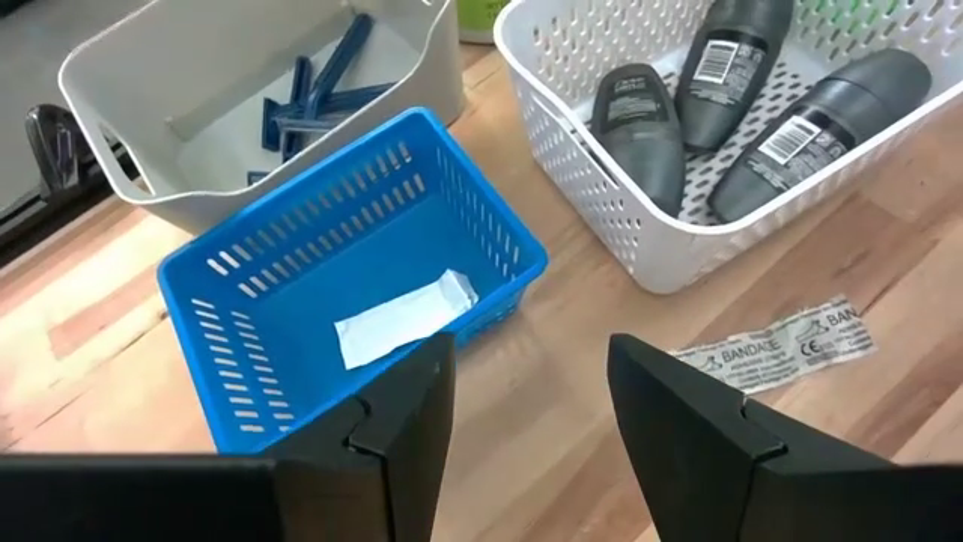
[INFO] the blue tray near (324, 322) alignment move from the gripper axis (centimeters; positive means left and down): (10, 6)
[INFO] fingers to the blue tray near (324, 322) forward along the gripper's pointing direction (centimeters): 15
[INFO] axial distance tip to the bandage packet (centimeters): 11
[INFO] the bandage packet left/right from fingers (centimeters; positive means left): -13
